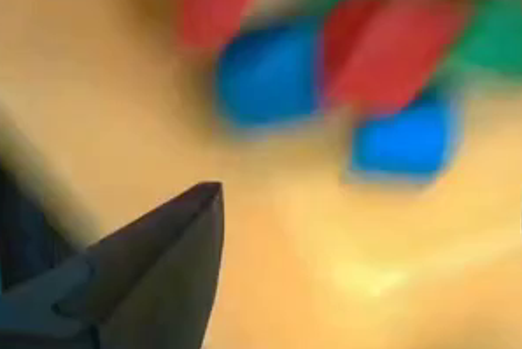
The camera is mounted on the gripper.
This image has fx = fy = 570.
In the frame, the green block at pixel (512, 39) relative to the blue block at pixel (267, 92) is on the right.
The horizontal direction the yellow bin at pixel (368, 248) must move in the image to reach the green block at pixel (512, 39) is right.
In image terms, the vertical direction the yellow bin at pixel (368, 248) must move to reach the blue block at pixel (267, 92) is up.
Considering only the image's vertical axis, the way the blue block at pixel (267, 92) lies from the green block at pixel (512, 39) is down.
